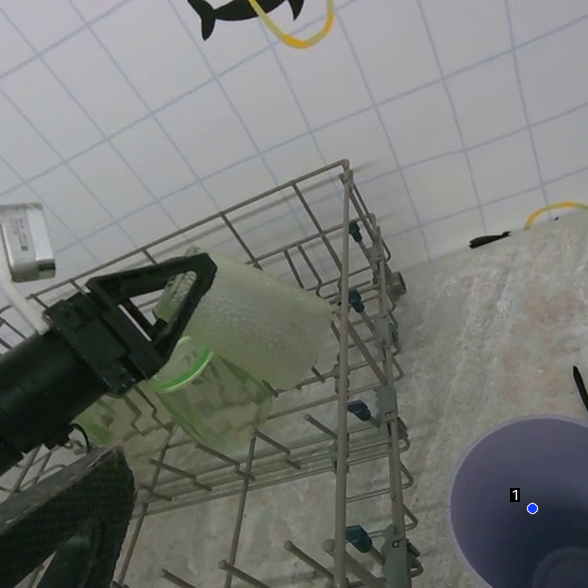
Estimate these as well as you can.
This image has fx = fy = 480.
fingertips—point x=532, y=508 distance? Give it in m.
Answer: 0.220
